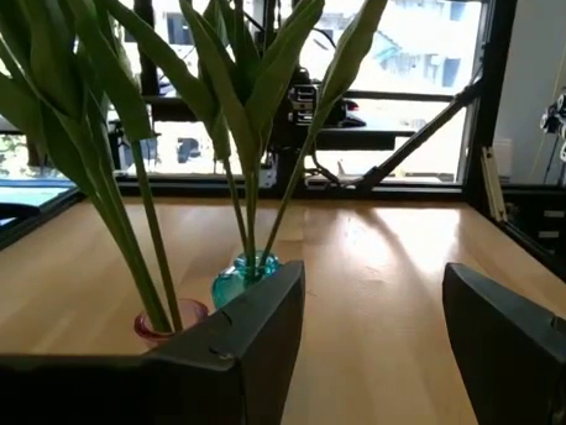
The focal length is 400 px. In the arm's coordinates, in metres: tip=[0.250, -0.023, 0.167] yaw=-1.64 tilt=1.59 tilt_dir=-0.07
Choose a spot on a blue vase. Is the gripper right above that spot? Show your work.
Blue vase: pixel (232, 282)
Going straight down, the gripper lands: below the image
Offset right in the image ≈ -0.093 m
Offset up in the image ≈ 0.190 m
Image right, in the arm's axes = (cos(yaw), sin(yaw)) = (cos(-1.64), sin(-1.64)) = (-0.069, -0.998)
Image up, in the arm's axes = (-sin(yaw), cos(yaw)) = (0.998, -0.069)
Move = offset right × image right + offset up × image up = -0.093 × (-0.069, -0.998) + 0.190 × (0.998, -0.069) = (0.196, 0.080) m
New position = tip + move = (0.250, -0.023) + (0.196, 0.080) = (0.446, 0.057) m
Distance to move = √(0.196² + 0.080²) = 0.212 m
Lined up (within 0.02 m)? 0.212 ≥ 0.02, so no
